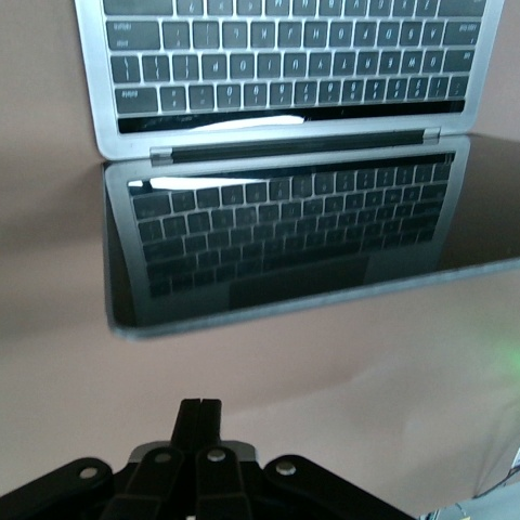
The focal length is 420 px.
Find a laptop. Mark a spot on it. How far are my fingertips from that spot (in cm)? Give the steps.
Where the fingertips would meet: pixel (201, 423), depth ~ 16.4 cm
Laptop: pixel (281, 140), depth ~ 30.5 cm
Forward = object depth - fingertip depth = 30.5 - 16.4 = 14.1 cm
Right of the fingertips ~ 4.9 cm
Down from the fingertips ~ -15.3 cm
Straight-line distance = sqrt(forward**2 + right**2 + down**2) = sqrt(14.1**2 + 4.9**2 + (-15.3)**2) = 21.4 cm
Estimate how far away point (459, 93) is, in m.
0.33
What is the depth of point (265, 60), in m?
0.28
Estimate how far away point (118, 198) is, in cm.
20.8
